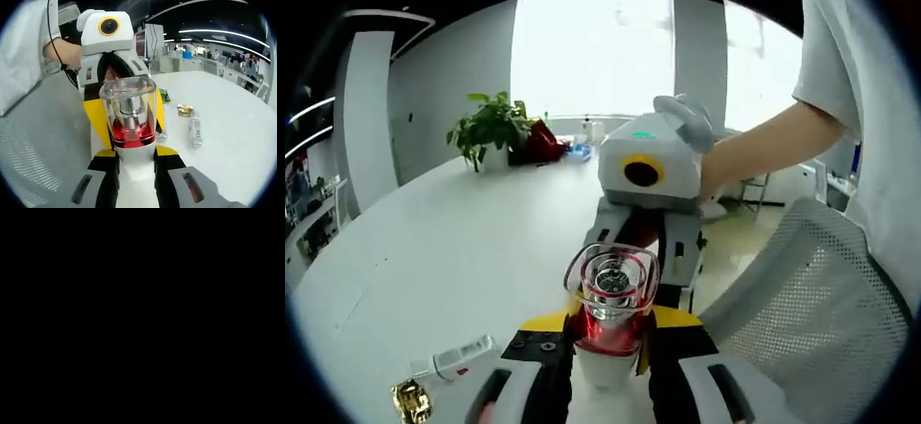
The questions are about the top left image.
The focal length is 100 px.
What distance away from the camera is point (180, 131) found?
0.770ft

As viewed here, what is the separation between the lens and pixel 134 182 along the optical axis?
13.3cm

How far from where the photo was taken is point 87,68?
108mm

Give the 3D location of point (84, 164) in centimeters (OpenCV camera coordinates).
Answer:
(-12.1, 13.7, 16.2)

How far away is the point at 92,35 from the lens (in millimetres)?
92

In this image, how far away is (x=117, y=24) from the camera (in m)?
0.095

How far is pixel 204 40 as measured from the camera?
11.508 ft

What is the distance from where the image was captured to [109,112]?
0.215 ft

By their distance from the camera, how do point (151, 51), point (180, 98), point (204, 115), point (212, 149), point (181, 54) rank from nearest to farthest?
point (212, 149) < point (204, 115) < point (180, 98) < point (181, 54) < point (151, 51)

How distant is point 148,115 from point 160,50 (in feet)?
14.960

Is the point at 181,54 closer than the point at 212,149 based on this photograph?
No

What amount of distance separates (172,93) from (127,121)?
1.356ft

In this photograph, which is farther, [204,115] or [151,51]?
[151,51]

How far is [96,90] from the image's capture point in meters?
0.096

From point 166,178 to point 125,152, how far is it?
1.60 inches

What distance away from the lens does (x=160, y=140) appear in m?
0.200

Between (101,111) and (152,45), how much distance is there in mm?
4766

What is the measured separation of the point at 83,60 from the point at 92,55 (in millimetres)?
14

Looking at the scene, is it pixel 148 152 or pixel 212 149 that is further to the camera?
pixel 212 149

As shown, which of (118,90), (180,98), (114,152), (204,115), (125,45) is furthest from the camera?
(180,98)

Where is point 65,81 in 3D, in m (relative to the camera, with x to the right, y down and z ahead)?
(-0.303, -0.095, 0.309)

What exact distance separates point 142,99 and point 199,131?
19.6 centimetres

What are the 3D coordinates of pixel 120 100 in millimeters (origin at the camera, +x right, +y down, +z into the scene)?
(-12, -2, 60)
